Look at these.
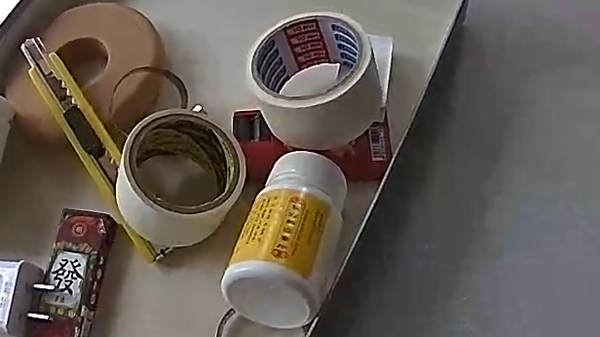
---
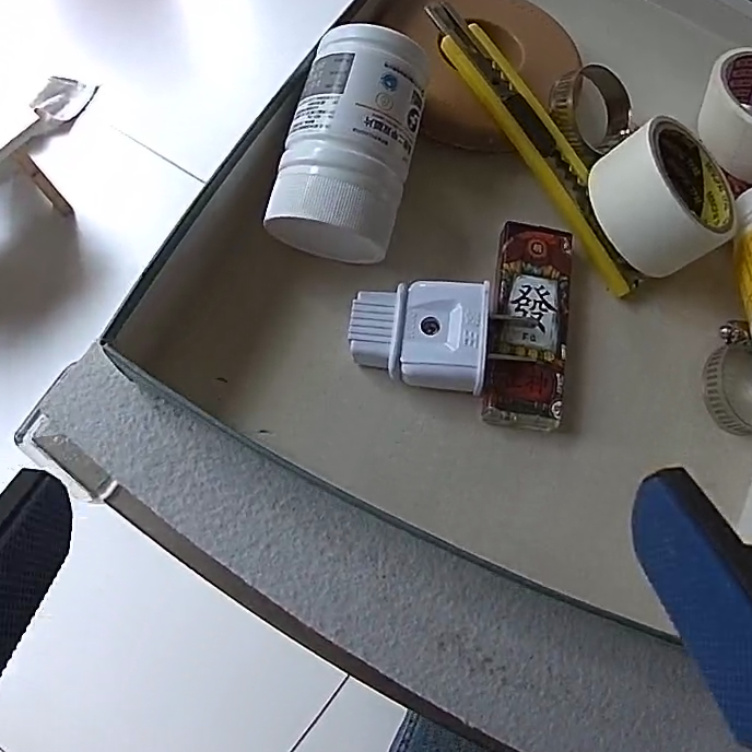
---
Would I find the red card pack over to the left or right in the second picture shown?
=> Right.
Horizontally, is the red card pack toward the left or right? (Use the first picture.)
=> Left.
